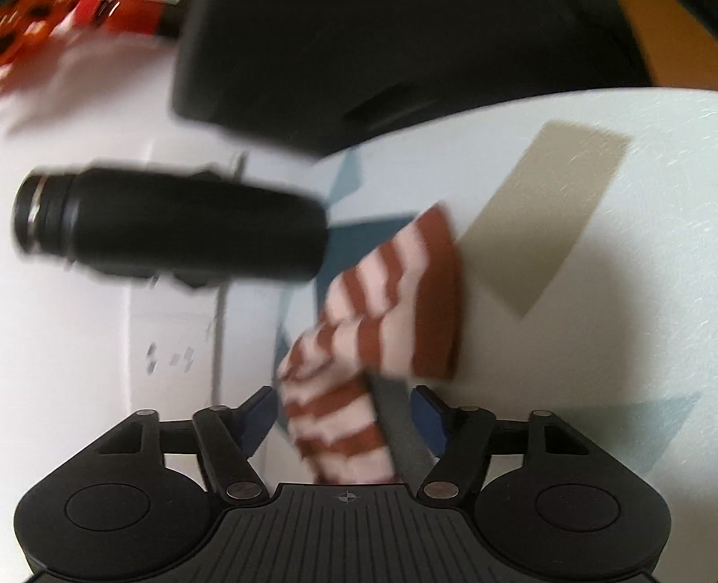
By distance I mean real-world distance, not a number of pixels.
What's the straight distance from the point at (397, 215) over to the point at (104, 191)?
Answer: Around 19.7 centimetres
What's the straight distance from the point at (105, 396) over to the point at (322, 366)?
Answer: Around 24.8 centimetres
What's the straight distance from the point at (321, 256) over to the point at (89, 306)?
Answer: Around 23.5 centimetres
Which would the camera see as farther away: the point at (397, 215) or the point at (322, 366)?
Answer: The point at (322, 366)
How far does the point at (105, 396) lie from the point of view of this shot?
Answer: Around 27.7 centimetres
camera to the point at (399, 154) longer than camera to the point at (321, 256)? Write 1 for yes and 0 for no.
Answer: 0
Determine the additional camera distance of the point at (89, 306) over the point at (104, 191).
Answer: Around 8.4 centimetres
